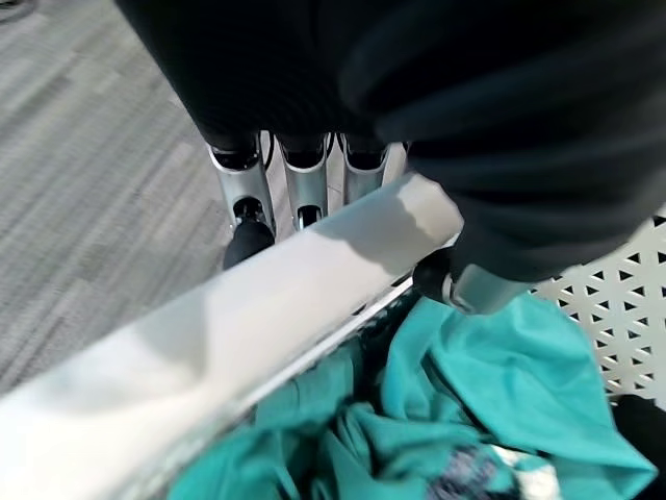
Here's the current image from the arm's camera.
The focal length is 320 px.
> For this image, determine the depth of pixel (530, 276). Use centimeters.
Roughly 7.9 centimeters.
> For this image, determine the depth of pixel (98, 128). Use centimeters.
Roughly 69.7 centimeters.
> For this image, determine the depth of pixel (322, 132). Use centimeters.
Roughly 8.0 centimeters.
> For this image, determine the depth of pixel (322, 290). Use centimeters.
Roughly 10.3 centimeters.
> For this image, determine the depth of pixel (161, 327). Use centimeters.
Roughly 8.9 centimeters.
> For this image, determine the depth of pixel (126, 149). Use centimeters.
Roughly 70.2 centimeters.
